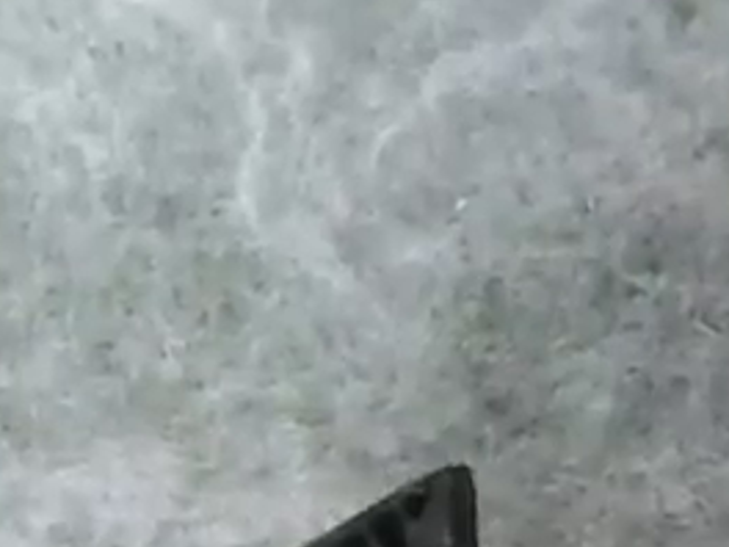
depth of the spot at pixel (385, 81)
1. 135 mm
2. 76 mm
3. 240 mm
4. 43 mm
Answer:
1. 135 mm
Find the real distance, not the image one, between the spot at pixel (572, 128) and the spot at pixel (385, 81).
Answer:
21 mm.
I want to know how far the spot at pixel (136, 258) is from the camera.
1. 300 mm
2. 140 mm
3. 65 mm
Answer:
2. 140 mm
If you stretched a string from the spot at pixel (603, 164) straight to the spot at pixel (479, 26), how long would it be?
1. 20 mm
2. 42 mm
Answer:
1. 20 mm
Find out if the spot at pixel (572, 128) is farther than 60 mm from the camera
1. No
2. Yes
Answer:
2. Yes
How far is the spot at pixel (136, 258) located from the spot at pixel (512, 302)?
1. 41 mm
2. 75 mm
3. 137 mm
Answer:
1. 41 mm
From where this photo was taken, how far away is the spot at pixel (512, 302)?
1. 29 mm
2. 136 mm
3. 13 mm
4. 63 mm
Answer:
2. 136 mm
